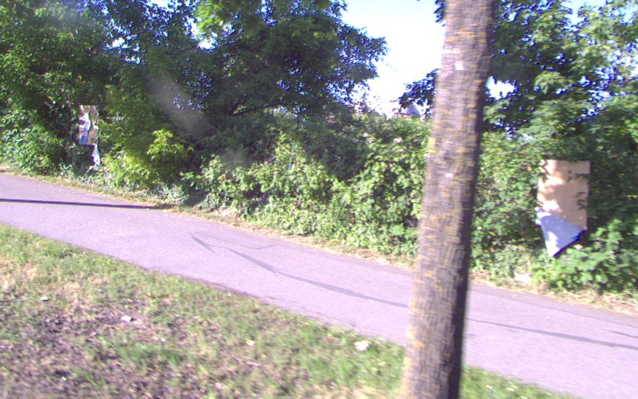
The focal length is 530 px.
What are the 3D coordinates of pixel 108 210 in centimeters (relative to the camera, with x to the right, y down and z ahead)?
(-371, 18, 920)

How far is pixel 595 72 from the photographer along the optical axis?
874 cm

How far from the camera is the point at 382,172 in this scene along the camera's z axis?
8.21m

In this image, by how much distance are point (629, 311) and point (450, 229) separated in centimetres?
500

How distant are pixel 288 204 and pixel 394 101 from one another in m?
2.66

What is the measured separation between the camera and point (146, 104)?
34.0 feet

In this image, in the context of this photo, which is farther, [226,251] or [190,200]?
[190,200]

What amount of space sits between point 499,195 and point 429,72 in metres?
2.48

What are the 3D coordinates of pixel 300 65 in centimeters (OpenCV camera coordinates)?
(-41, -287, 1162)

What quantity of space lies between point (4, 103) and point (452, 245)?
14.0 m

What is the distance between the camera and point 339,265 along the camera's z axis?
733 cm

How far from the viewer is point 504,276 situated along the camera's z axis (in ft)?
24.2

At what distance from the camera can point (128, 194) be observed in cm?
1083

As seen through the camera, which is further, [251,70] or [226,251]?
[251,70]

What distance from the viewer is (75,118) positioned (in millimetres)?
11915

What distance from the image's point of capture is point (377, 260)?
7.92 metres

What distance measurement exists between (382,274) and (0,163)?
10445 millimetres

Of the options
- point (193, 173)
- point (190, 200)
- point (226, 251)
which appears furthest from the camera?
point (190, 200)

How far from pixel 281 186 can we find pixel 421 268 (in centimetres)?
282

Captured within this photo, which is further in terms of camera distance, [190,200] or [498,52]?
[190,200]

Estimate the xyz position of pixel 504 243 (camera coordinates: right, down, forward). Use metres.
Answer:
(2.57, 0.58, 7.53)

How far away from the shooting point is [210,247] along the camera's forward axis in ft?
24.1

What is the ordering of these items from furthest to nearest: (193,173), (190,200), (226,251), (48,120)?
(48,120) > (190,200) > (193,173) > (226,251)
